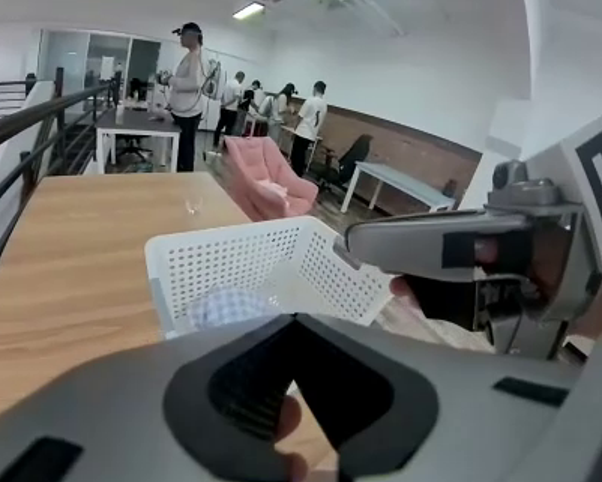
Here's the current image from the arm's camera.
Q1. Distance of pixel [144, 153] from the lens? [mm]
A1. 2840 millimetres

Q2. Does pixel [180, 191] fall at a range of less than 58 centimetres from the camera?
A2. no

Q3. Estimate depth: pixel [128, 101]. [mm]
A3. 2676 millimetres

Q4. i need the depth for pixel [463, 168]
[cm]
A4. 248.0 centimetres

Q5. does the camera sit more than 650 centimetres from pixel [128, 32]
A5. no

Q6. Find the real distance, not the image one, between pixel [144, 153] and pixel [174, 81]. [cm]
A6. 167.3 centimetres

